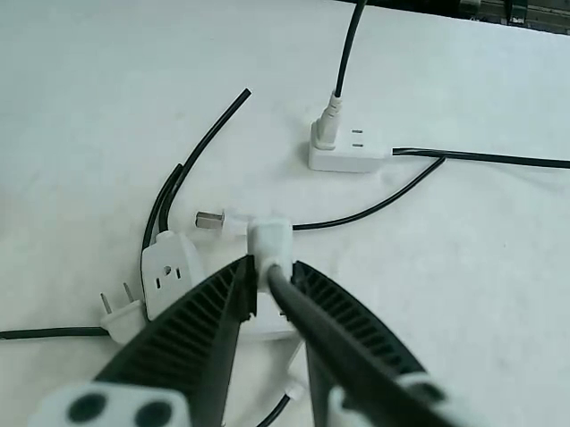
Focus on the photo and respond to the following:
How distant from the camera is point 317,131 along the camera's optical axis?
0.27 m

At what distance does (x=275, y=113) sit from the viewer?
309 mm

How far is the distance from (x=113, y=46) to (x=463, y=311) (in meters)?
0.34

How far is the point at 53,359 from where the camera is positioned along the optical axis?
0.734 ft

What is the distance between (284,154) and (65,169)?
0.510 feet

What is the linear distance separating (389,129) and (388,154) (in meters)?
0.04

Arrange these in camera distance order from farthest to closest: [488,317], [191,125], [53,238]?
[191,125]
[53,238]
[488,317]

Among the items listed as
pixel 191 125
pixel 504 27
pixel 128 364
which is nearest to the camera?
pixel 128 364

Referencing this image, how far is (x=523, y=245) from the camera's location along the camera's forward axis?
25.1 centimetres

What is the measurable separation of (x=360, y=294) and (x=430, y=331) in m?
0.04

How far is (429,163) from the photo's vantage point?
0.28 metres

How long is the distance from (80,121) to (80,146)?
0.03m

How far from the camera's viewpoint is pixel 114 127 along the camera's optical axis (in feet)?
1.00

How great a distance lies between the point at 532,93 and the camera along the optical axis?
31.6 centimetres

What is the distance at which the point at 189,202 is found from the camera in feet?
0.89

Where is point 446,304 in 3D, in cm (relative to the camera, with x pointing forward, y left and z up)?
(23.3, -9.2, -5.1)

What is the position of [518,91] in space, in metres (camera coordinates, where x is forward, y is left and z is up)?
(0.317, -0.181, 0.095)

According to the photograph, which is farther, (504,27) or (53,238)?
(504,27)

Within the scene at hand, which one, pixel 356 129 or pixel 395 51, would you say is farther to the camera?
pixel 395 51

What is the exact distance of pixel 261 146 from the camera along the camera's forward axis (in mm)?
292

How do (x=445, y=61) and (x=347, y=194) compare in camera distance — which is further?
(x=445, y=61)

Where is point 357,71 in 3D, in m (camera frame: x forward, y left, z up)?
(0.330, -0.059, 0.115)

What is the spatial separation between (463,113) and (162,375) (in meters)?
0.30
